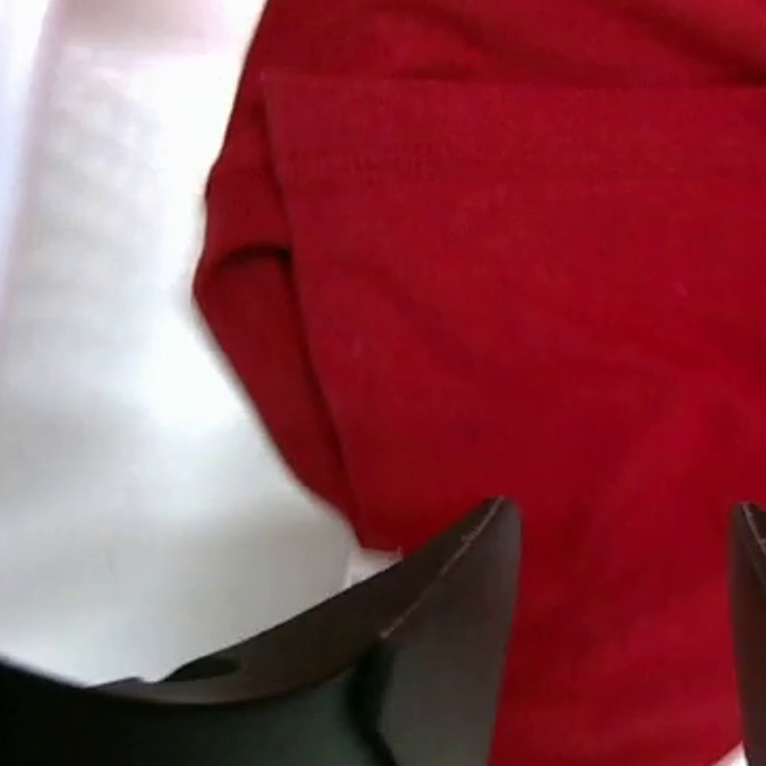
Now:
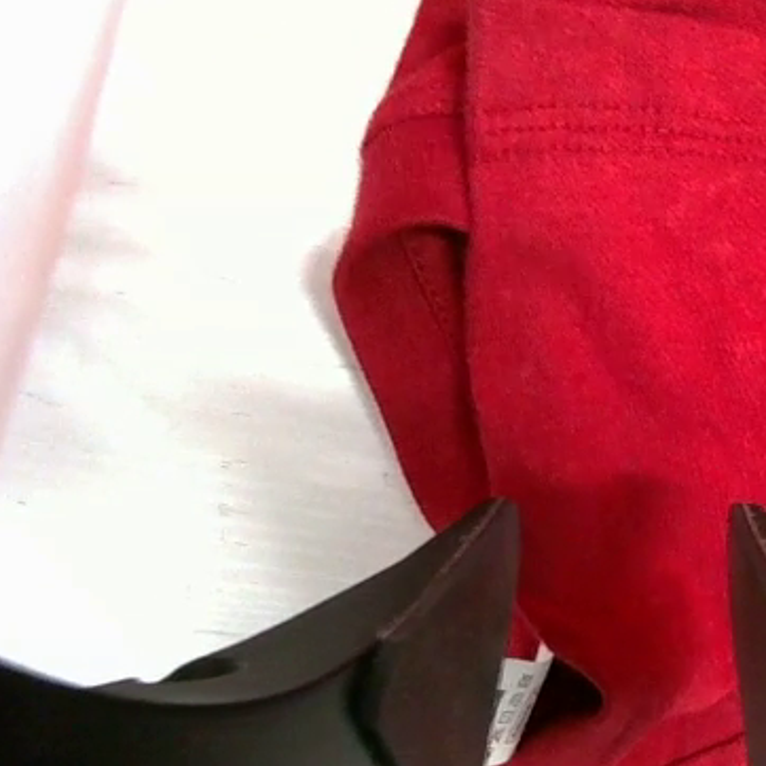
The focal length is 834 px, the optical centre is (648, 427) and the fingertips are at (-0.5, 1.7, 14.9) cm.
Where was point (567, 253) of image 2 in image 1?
[373, 261]
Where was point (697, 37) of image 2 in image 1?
[448, 93]
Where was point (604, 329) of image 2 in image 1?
[414, 315]
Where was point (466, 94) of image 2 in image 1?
[272, 152]
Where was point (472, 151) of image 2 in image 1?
[284, 192]
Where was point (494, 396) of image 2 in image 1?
[332, 371]
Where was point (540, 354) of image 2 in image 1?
[365, 339]
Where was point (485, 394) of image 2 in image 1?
[325, 369]
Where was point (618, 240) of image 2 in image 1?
[414, 247]
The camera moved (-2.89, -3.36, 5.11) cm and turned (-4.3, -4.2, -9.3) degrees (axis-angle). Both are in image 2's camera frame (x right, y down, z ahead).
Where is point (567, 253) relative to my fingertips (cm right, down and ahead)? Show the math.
In image 1: (373, 261)
Lens distortion: small
Without the rotation = (373, 261) rotated by (4.3, 4.2, 9.3) degrees = (470, 161)
Shift in x = 470 − 567 = -97 px
Pixels from centre = 470 − 648 = -178 px
Depth = (focal length × move right − pixels from centre × move ahead) / shift = (834 × (-2.89) − (-178) × 5.11) / (-97) = (-2410.26 − (-909.58)) / (-97) = -1500.68 / (-97) = 15.5 cm
Right of the camera = (x − centre x) × depth / focal length = (567 − 648) × 15.5 / 834 = -1.5 cm
Down from the camera = (y − centre y) × depth / focal length = (253 − 427) × 15.5 / 834 = -3.2 cm
From the fingertips = (right, down, depth) − fingertips = (-1.5, -3.2, 15.5) − (-0.5, 1.7, 14.9) = (-1.0, -4.9, 0.6) cm
Is that point where the fingertips would close? no
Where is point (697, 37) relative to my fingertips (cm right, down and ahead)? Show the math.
In image 1: (448, 93)
Lens distortion: small
Without the rotation = (448, 93) rotated by (4.3, 4.2, 9.3) degrees = (568, -1)
Shift in x = 568 − 697 = -129 px
Pixels from centre = 568 − 648 = -80 px
Depth = (focal length × move right − pixels from centre × move ahead) / shift = (834 × (-2.89) − (-80) × 5.11) / (-129) = (-2410.26 − (-408.8)) / (-129) = -2001.46 / (-129) = 15.5 cm
Right of the camera = (x − centre x) × depth / focal length = (697 − 648) × 15.5 / 834 = 0.9 cm
Down from the camera = (y − centre y) × depth / focal length = (37 − 427) × 15.5 / 834 = -7.2 cm
From the fingertips = (right, down, depth) − fingertips = (0.9, -7.2, 15.5) − (-0.5, 1.7, 14.9) = (1.4, -8.9, 0.6) cm
Is that point where the fingertips would close? no
